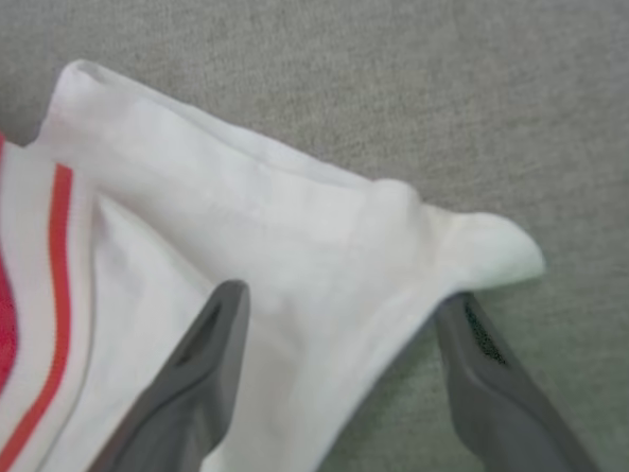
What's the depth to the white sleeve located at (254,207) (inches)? 5.3
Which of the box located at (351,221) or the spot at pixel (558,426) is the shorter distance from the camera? not in frame
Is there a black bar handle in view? no
